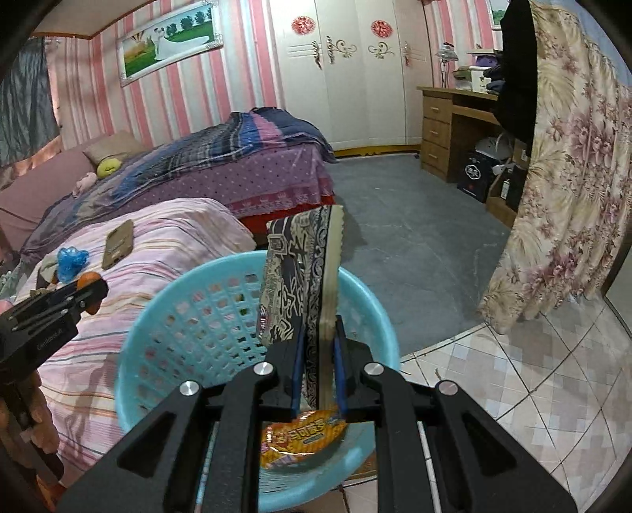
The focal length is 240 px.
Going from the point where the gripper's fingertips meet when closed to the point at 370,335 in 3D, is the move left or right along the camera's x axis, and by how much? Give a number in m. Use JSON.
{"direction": "right", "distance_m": 0.043}

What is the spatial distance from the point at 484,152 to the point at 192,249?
1.770 meters

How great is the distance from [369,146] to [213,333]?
7.789 feet

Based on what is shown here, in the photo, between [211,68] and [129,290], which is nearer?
[129,290]

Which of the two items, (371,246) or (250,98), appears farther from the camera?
(250,98)

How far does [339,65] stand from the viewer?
5.517ft

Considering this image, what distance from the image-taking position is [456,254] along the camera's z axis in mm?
976

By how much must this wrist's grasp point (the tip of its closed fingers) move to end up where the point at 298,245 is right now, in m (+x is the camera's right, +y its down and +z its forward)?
(-0.011, -0.044, 0.005)

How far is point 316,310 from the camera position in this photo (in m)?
0.110

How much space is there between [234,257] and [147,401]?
18.6 cm

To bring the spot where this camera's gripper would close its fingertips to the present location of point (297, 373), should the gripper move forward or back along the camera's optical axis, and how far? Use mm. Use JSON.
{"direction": "back", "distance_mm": 52}

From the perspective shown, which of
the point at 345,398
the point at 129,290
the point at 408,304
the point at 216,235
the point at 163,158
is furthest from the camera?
the point at 163,158

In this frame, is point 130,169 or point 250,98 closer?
point 130,169

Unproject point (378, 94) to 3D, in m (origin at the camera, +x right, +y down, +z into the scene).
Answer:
(0.590, -1.582, 1.896)

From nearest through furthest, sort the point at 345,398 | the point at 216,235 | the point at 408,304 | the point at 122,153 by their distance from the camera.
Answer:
1. the point at 345,398
2. the point at 216,235
3. the point at 408,304
4. the point at 122,153

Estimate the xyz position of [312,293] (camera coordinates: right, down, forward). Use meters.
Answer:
(-0.002, 0.016, 0.115)

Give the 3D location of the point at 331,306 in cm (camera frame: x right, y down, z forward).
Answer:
(0.7, 2.1, 10.9)

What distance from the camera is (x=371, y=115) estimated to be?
2.024 meters

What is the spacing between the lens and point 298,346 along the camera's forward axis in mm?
94

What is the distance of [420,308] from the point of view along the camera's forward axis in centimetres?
78.1

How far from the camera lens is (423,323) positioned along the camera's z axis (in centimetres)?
73.1

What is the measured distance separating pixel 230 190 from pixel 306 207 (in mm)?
316

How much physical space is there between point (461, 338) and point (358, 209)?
931 millimetres

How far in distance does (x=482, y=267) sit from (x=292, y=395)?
109.8cm

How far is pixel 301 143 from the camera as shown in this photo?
0.854 m

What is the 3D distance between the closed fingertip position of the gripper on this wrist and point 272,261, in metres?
0.057

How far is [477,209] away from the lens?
4.143 feet
